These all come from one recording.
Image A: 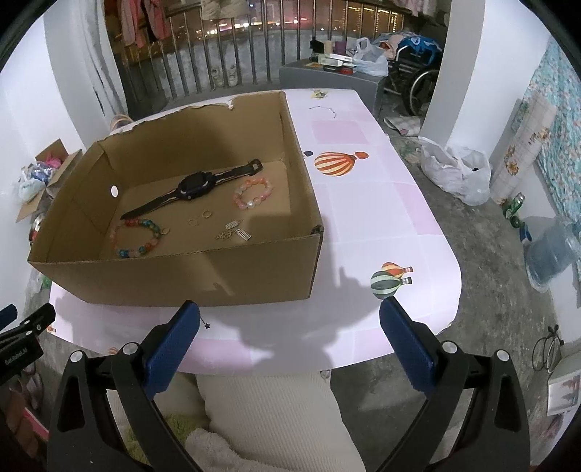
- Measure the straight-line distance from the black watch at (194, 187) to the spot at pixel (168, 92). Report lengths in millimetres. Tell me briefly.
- Looks like 2447 mm.
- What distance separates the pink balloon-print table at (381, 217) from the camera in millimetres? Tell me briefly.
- About 261 mm from the camera.
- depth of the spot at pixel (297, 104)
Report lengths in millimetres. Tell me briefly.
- That's 451 mm.
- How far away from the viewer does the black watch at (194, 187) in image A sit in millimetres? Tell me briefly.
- Looks like 282 mm.
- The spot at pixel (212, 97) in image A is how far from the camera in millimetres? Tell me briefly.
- I'd estimate 1717 mm.
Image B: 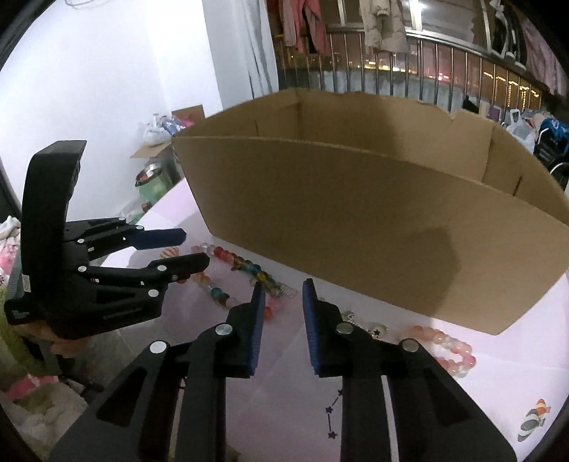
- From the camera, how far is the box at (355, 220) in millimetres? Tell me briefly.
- 110 mm, roughly.
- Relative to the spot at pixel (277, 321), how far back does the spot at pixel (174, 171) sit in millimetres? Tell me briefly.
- Depth difference is 1048 mm.
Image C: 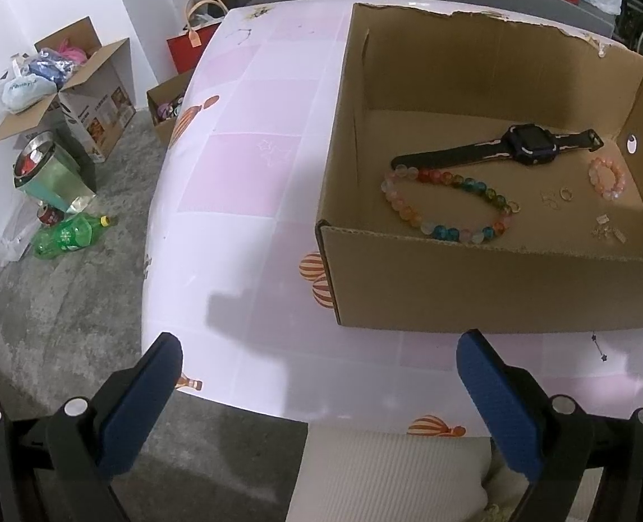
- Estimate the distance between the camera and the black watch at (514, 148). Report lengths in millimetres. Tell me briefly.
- Roughly 255 mm from the viewpoint.
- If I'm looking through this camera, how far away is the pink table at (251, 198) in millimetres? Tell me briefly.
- It's about 275 mm away.
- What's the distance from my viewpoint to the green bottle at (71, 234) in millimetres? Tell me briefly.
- It's about 827 mm away.
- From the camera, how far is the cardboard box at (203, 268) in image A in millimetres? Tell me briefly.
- I'd say 133 mm.
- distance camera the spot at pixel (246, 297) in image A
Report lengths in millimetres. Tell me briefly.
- Maybe 184 mm.
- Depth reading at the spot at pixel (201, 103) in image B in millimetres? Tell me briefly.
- I'd estimate 1122 mm.
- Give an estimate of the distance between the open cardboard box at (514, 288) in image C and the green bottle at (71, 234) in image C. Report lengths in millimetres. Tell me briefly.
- Around 1081 mm.
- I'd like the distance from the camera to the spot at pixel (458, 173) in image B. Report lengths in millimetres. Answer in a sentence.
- The spot at pixel (458, 173) in image B sits about 219 mm away.
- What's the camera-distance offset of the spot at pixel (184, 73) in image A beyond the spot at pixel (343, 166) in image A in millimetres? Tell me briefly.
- It's 1339 mm deeper.
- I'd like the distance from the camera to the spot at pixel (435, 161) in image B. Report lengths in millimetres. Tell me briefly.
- Somewhere near 231 mm.
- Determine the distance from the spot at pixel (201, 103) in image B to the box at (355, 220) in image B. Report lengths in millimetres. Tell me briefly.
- Looks like 1405 mm.
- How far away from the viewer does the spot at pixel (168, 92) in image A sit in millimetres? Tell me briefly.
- Its depth is about 1784 mm.
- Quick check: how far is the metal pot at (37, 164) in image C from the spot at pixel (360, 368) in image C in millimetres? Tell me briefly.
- Somewhere around 1094 mm.
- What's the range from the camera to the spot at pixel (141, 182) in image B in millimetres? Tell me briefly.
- The depth is 1003 mm.
